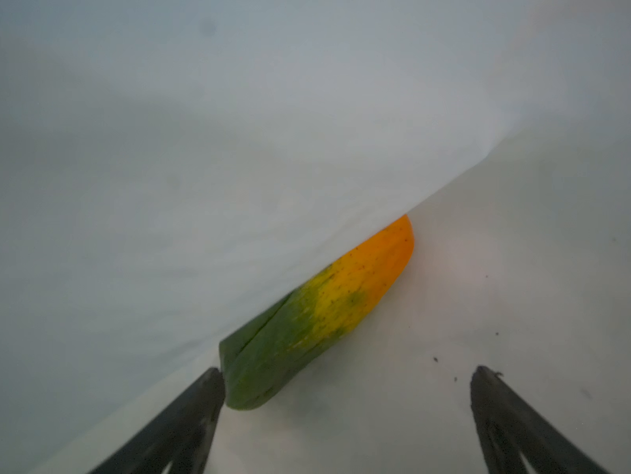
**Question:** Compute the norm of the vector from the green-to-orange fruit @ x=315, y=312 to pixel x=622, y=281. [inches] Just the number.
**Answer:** 5.2

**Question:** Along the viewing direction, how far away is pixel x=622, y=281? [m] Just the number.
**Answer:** 0.098

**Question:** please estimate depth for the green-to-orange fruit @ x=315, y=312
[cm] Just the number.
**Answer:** 12.1

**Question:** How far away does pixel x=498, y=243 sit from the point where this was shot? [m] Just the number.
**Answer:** 0.127

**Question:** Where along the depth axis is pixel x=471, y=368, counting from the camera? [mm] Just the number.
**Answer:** 115

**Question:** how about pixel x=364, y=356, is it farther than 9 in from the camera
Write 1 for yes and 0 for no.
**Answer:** 0

